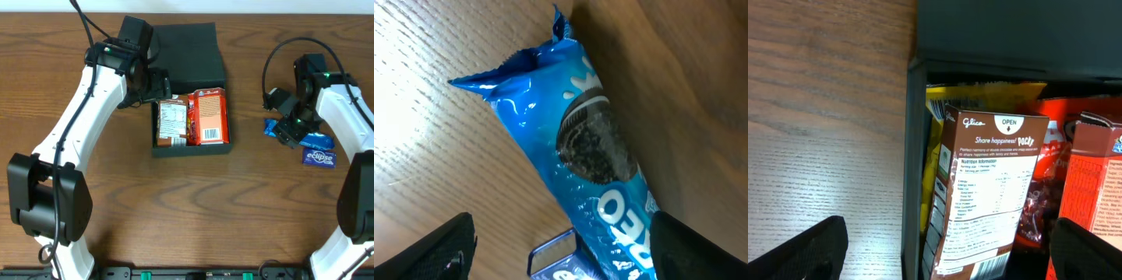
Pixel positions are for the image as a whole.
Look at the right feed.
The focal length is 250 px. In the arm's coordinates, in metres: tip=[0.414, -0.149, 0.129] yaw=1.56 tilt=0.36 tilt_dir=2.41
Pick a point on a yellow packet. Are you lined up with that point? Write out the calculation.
Yellow packet: pixel (988, 96)
Where the gripper would land: (909, 149)
Offset right in the image ≈ 0.060 m
Offset up in the image ≈ 0.048 m
Image right, in the arm's axes = (cos(yaw), sin(yaw)) = (cos(1.56), sin(1.56)) = (0.011, 1.000)
Image up, in the arm's axes = (-sin(yaw), cos(yaw)) = (-1.000, 0.011)
Move = offset right × image right + offset up × image up = 0.060 × (0.011, 1.000) + 0.048 × (-1.000, 0.011) = (-0.047, 0.061) m
New position = tip + move = (0.414, -0.149) + (-0.047, 0.061) = (0.367, -0.088) m
Length of the move = √((-0.047)² + 0.061²) = 0.077 m
Lined up (within 0.02 m)? 0.077 ≥ 0.02, so no
